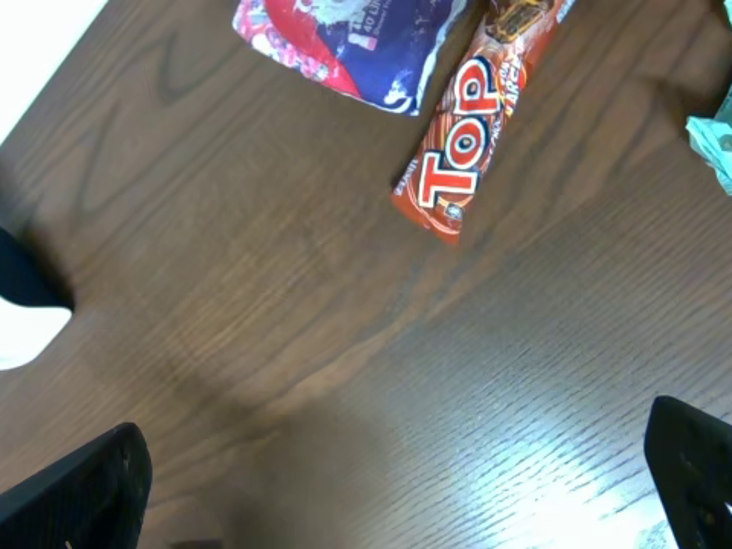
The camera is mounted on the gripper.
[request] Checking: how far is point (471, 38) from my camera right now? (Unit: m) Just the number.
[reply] 0.298
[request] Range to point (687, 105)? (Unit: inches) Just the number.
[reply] 10.5
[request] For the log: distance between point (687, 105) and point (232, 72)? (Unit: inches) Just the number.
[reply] 11.7
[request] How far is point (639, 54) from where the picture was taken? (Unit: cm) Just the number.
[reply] 27.2
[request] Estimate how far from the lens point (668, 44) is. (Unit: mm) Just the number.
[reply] 267
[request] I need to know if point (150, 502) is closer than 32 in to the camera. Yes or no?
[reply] yes
